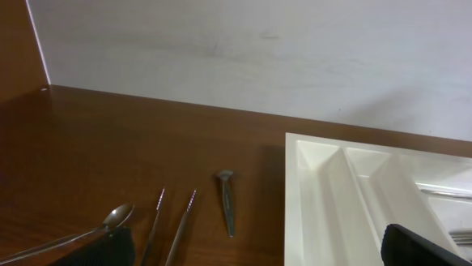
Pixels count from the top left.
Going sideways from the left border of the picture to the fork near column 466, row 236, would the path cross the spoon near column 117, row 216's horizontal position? yes
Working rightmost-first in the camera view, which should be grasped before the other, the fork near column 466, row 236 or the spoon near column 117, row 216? the fork
